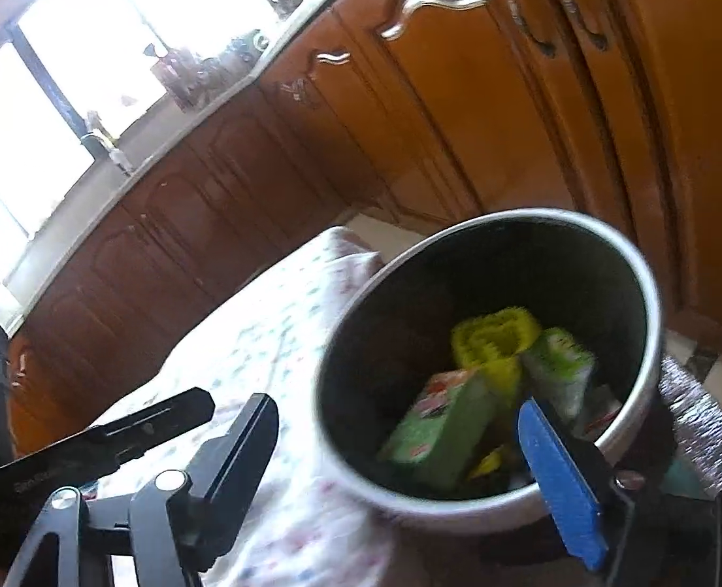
Q1. For this image, determine the depth of point (419, 178). Use cm. A rough figure will do. Tell me briefly.
A1. Roughly 95 cm from the viewpoint.

Q2. For this image, determine the depth of point (141, 91). Use cm. A rough figure will do. Tell me briefly.
A2. Roughly 169 cm from the viewpoint.

Q3. For this image, determine the depth of point (147, 93). Use cm. A rough figure will do. Tell me briefly.
A3. Roughly 170 cm from the viewpoint.

Q4. For this image, determine the depth of point (70, 336). Use cm. A rough figure will do. Tell me briefly.
A4. Roughly 141 cm from the viewpoint.

Q5. For this image, determine the depth of point (74, 453). Use cm. A rough figure will do. Tell me briefly.
A5. Roughly 11 cm from the viewpoint.

Q6. For this image, determine the depth of point (293, 63). Use cm. A rough figure will do. Tell me briefly.
A6. Roughly 98 cm from the viewpoint.

Q7. Where along the depth axis is point (439, 251), counting from the camera in cm? A rough figure will do. Tell me briefly.
A7. Around 28 cm.

Q8. How far do you reckon point (419, 178) is from point (439, 251) in cm? A rough figure will do. Answer in a sentence.
A8. I get 72 cm.

